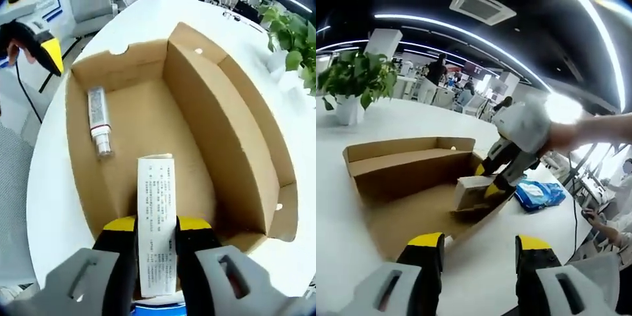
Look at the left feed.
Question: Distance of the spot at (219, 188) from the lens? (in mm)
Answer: 178 millimetres.

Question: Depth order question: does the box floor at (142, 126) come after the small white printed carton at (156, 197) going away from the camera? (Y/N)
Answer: Y.

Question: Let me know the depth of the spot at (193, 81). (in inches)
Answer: 5.9 inches.

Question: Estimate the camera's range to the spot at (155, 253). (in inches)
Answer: 3.2 inches.

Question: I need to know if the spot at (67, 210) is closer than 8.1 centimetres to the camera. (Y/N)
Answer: N.

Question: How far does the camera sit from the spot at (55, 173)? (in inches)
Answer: 7.2 inches.

